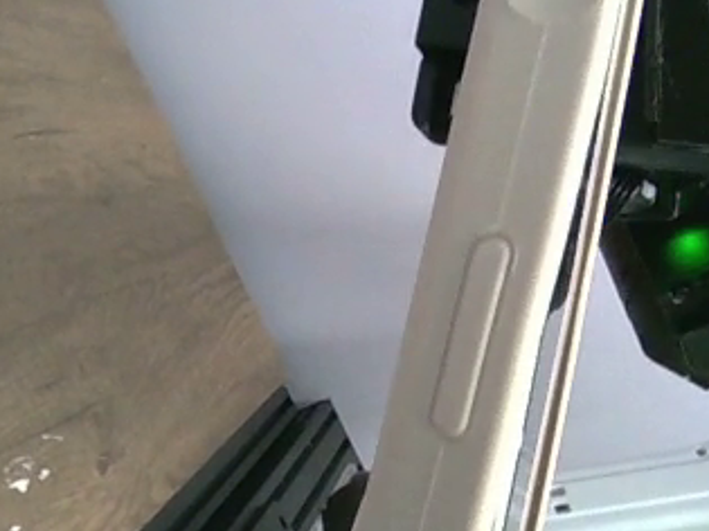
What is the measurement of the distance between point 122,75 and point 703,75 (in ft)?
2.107

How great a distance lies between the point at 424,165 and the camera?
2.615ft

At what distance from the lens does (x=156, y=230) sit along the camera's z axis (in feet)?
2.233

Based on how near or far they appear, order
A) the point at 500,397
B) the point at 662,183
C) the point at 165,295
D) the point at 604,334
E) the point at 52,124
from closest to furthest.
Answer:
the point at 500,397 → the point at 662,183 → the point at 52,124 → the point at 165,295 → the point at 604,334

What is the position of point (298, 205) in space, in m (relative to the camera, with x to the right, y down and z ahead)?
(-0.053, -0.054, 0.823)

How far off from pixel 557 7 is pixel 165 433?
521mm

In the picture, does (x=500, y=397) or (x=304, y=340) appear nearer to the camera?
(x=500, y=397)

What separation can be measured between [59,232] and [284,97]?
1.025 ft

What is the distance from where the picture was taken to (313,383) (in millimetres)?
848

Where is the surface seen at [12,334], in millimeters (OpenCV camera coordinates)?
(-188, 38, 470)

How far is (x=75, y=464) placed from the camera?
47.0 cm

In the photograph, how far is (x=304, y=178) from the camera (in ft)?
2.683

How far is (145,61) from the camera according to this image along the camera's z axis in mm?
830

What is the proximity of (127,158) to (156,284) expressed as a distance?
4.34 inches

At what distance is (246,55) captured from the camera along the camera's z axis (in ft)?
2.659

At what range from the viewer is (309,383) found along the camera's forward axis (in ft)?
2.783

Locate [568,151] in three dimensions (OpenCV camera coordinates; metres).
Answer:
(0.019, -0.010, 0.080)

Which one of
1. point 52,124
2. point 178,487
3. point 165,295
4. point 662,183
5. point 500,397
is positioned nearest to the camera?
point 500,397

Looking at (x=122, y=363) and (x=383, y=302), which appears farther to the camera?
(x=383, y=302)

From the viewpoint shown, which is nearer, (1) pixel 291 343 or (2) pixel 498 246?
(2) pixel 498 246

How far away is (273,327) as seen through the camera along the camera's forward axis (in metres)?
0.845

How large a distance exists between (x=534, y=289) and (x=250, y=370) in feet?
2.168
